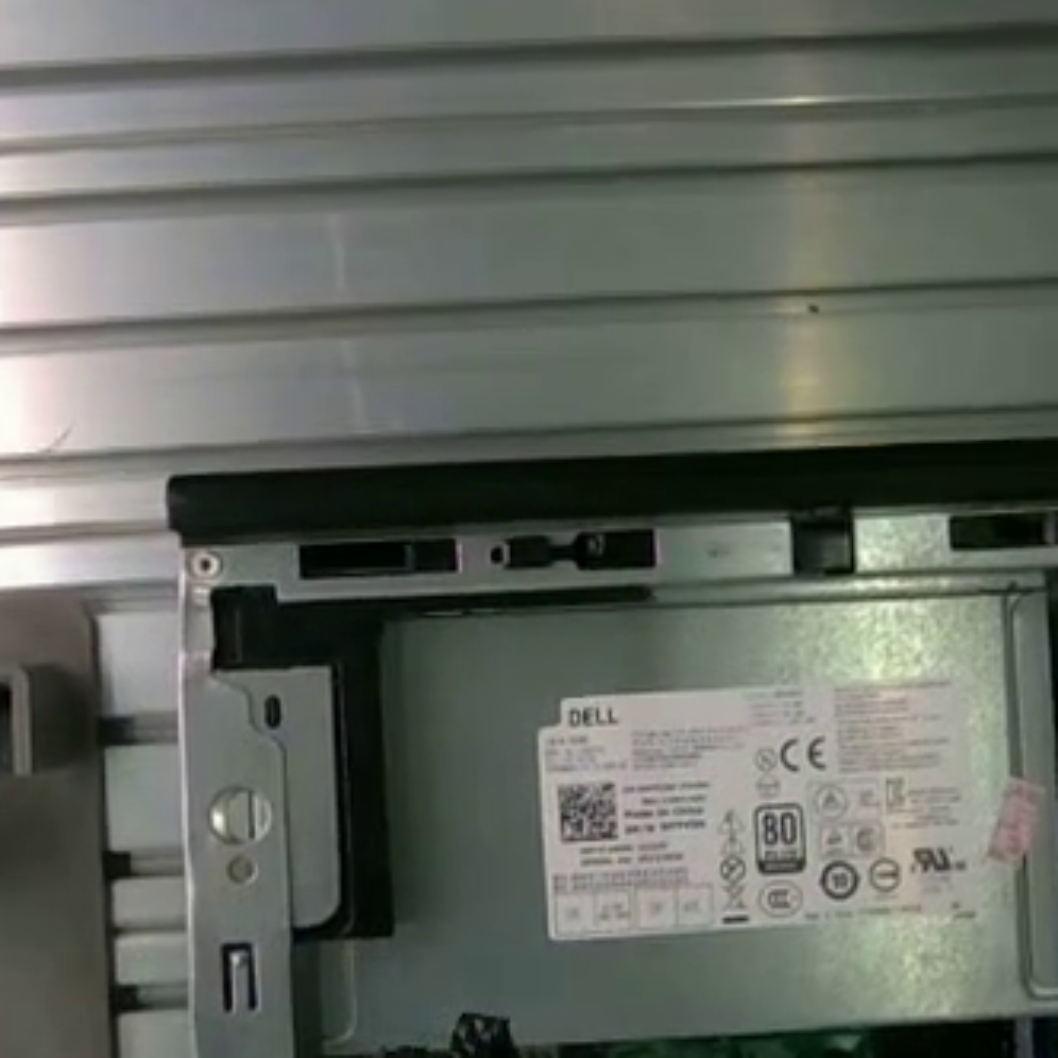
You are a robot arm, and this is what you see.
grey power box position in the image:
(715,820)
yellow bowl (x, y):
not in view
